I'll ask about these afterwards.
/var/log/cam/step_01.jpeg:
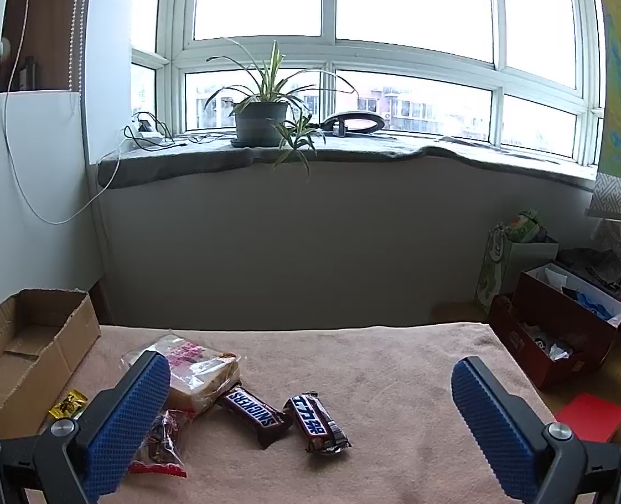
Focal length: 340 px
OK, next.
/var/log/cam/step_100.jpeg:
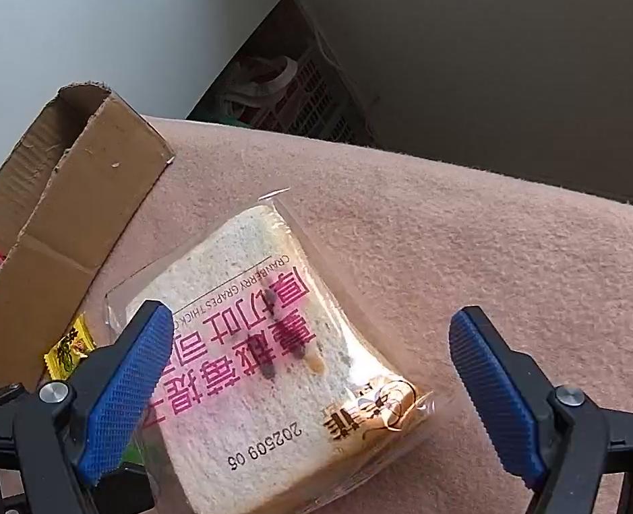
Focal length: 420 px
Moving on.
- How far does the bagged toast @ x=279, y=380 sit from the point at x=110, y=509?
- 0.072 m
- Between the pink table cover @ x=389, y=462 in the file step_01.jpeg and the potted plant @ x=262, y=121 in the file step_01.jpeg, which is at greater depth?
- The potted plant
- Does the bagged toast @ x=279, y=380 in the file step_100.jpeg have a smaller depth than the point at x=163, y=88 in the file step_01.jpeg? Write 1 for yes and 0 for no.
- 1
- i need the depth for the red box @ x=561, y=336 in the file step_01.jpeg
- 0.643 m
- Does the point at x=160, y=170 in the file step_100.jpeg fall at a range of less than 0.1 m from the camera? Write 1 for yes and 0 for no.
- 0
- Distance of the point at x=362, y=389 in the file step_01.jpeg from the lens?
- 0.352 m
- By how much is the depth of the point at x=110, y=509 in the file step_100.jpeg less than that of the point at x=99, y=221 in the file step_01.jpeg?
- 0.703 m
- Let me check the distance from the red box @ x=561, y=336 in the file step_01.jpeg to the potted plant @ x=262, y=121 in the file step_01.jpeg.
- 0.912 m
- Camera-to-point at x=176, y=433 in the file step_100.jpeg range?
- 0.124 m
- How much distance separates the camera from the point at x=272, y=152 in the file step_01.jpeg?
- 0.775 m
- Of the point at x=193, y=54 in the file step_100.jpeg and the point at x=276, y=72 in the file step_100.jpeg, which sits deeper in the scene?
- The point at x=276, y=72 in the file step_100.jpeg
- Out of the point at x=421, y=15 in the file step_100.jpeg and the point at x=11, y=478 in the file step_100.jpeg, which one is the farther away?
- The point at x=421, y=15 in the file step_100.jpeg
